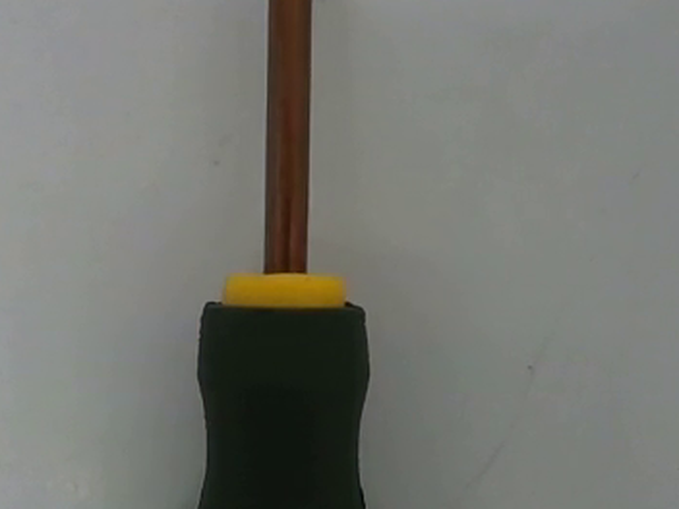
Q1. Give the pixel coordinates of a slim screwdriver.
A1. (283, 490)

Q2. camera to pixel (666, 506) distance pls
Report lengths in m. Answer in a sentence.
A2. Pixel (666, 506) appears at a camera distance of 0.101 meters.

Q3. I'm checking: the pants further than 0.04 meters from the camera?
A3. I can't see the pants here.

